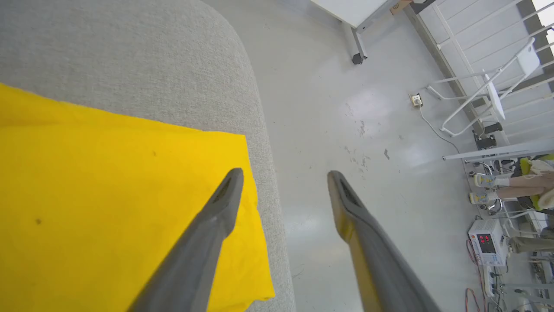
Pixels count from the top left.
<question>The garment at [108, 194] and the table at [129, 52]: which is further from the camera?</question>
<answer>The table.</answer>
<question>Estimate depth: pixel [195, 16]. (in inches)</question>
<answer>~10.6 inches.</answer>
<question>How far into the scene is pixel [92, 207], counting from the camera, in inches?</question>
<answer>~5.6 inches.</answer>
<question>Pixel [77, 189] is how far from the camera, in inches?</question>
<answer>~5.5 inches.</answer>
